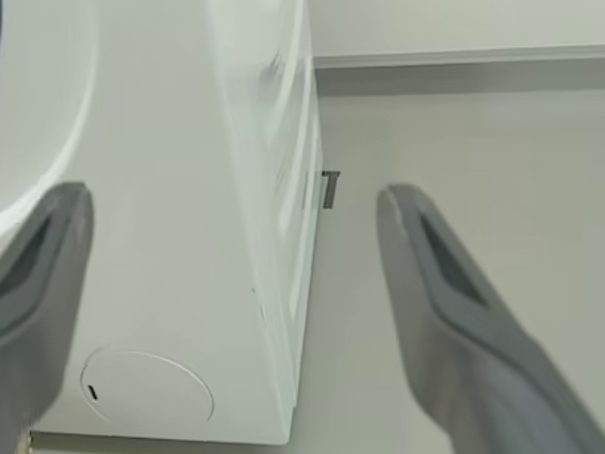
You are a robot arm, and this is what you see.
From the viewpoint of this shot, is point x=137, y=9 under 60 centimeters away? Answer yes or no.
Yes.
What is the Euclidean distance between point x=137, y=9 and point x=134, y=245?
14.1 centimeters.
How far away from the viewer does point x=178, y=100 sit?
35.9 centimeters.
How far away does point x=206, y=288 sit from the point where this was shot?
42.8 centimeters.
